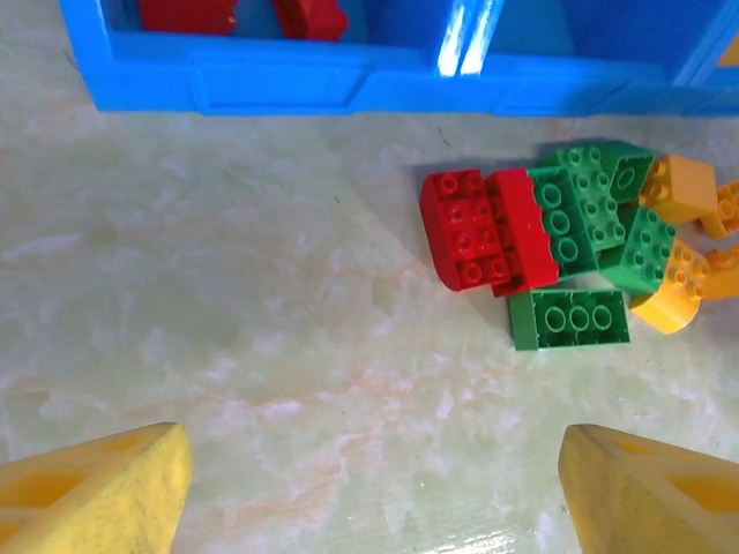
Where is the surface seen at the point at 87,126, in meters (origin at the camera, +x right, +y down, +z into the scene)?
(-0.130, -0.069, 0.206)

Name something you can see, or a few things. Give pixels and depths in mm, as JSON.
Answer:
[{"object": "tray", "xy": [346, 85], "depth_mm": 204}]

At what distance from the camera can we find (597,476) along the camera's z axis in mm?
79

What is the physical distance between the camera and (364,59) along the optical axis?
7.64 inches

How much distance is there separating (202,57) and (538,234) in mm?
176

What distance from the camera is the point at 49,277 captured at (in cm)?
19.0

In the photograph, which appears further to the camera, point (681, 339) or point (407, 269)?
point (681, 339)

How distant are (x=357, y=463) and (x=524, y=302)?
0.118 m

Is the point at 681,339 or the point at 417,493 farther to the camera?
the point at 681,339

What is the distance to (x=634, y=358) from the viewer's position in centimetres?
28.0

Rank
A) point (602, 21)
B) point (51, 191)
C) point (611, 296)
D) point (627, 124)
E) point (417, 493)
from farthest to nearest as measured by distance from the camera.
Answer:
point (627, 124), point (602, 21), point (611, 296), point (417, 493), point (51, 191)

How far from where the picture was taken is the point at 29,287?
18.7 centimetres

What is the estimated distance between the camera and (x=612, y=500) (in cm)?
7.5

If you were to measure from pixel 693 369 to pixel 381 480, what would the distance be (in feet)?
0.729

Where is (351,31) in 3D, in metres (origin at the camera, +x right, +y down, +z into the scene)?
(-0.010, -0.139, 0.256)

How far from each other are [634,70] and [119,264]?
0.931 ft

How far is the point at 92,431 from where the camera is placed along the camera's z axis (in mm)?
184

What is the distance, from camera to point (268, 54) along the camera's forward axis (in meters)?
0.180
